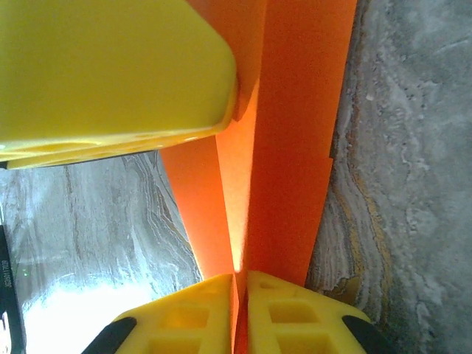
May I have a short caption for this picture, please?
Yellow gripper at a folded orange sheet
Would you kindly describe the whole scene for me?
A folded orange item that looks like paper stands or lies over a grey, marbled surface, with its lower end between two yellow gripper fingers. A large, smooth yellow object fills the upper left, and part of a thin dark object shows at the left edge.
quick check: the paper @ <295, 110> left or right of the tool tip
right
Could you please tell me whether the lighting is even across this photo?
No, it is uneven, with a bright glare at the lower left and darker areas on the right.
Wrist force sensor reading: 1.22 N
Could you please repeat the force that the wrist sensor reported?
The wrist sensor reported a force of 1.22 N.
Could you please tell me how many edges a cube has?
A cube has 12 edges.
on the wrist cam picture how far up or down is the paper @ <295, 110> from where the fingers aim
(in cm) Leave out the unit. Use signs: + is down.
-5.4
